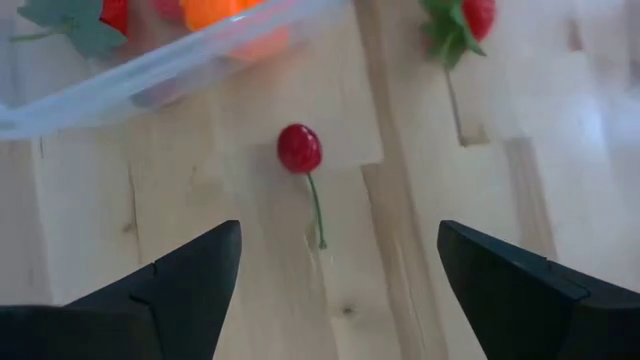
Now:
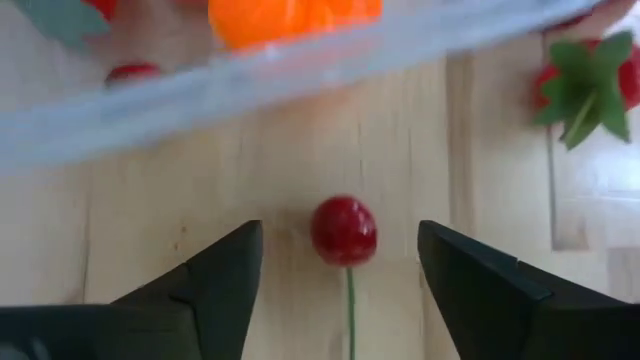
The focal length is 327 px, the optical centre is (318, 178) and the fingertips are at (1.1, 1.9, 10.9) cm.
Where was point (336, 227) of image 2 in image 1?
[293, 146]
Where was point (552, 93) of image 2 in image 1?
[431, 32]
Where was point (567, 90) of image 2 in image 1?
[438, 28]
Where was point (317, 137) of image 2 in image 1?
[276, 93]
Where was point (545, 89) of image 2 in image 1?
[427, 31]
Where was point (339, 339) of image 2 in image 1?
[312, 227]
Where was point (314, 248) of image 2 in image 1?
[281, 164]
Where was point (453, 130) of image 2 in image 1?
[372, 75]
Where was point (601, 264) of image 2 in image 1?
[501, 152]
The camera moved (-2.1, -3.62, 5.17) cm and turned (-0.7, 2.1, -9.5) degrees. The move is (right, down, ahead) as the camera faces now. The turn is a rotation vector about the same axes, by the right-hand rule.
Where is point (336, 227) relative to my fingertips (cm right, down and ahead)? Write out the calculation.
Match in image 1: (293, 146)
Lens distortion: small
With the camera's turn undone = (293, 146) rotated by (0.7, -2.1, 9.5) degrees = (287, 137)
Shift in y = 137 - 227 = -90 px
Pixels from centre = 137 - 178 = -41 px
Depth = (focal length * move down - pixels from centre * move ahead) / shift = (327 * (-3.62) - (-41) * 5.17) / (-90) = (-1183.74 - (-211.97)) / (-90) = -971.77 / (-90) = 10.8 cm
Right of the camera = (x - centre x) * depth / focal length = (336 - 318) * 10.8 / 327 = 0.6 cm
Down from the camera = (y - centre y) * depth / focal length = (227 - 178) * 10.8 / 327 = 1.6 cm
From the fingertips = (right, down, depth) - fingertips = (0.6, 1.6, 10.8) - (1.1, 1.9, 10.9) = (-0.5, -0.3, -0.1) cm
Would the fingertips close on that exact spot? yes
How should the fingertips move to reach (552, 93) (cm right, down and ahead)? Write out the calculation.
Match in image 1: (431, 32)
Lens distortion: small
With the camera's turn undone = (431, 32) rotated by (0.7, -2.1, 9.5) degrees = (441, 49)
Shift in x = 441 - 552 = -111 px
Pixels from centre = 441 - 318 = 123 px
Depth = (focal length * move right - pixels from centre * move ahead) / shift = (327 * (-2.1) - 123 * 5.17) / (-111) = (-686.7 - 635.91) / (-111) = -1322.61 / (-111) = 11.9 cm
Right of the camera = (x - centre x) * depth / focal length = (552 - 318) * 11.9 / 327 = 8.5 cm
Down from the camera = (y - centre y) * depth / focal length = (93 - 178) * 11.9 / 327 = -3.1 cm
From the fingertips = (right, down, depth) - fingertips = (8.5, -3.1, 11.9) - (1.1, 1.9, 10.9) = (7.4, -5.0, 1.0) cm
Would the fingertips close on that exact spot? no
